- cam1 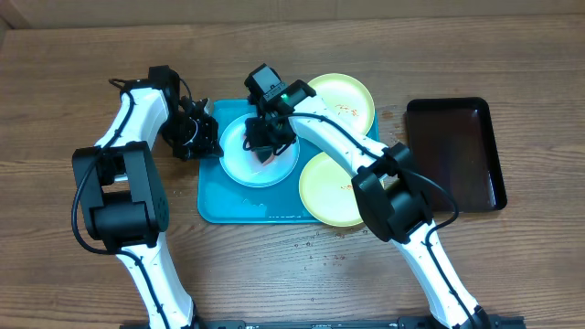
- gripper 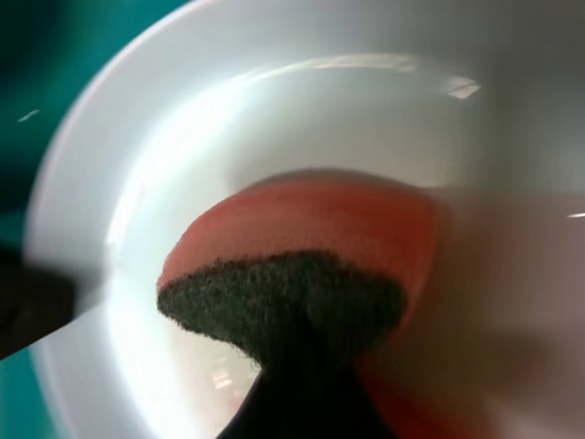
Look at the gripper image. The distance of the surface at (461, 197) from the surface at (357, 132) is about 0.026 m.
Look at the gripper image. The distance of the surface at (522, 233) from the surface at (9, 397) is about 0.212 m.
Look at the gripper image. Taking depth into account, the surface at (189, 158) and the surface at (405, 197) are 0.055 m apart.
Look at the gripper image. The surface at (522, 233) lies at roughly 0.079 m from the camera.
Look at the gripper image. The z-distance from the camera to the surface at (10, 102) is 0.131 m.
